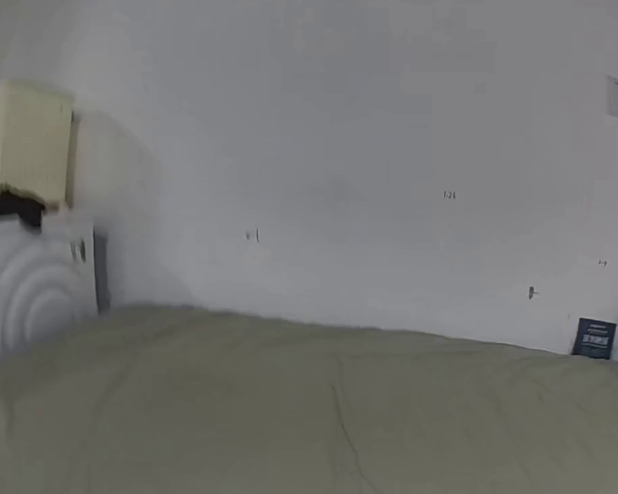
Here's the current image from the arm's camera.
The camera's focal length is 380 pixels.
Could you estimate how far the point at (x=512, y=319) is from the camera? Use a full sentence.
The distance from the camera to the point at (x=512, y=319) is 1.19 metres.

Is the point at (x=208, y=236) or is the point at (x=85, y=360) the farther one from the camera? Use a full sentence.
Between the point at (x=208, y=236) and the point at (x=85, y=360), the one lying at greater depth is the point at (x=208, y=236).

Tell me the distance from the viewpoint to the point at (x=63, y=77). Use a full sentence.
From the viewpoint of this photo, the point at (x=63, y=77) is 1.45 metres away.

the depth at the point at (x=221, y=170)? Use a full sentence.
The estimated depth of the point at (x=221, y=170) from the camera is 1.34 metres.

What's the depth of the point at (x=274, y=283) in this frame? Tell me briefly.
The point at (x=274, y=283) sits 1.33 metres from the camera.

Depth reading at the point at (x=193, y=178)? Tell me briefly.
The point at (x=193, y=178) sits 1.37 metres from the camera.

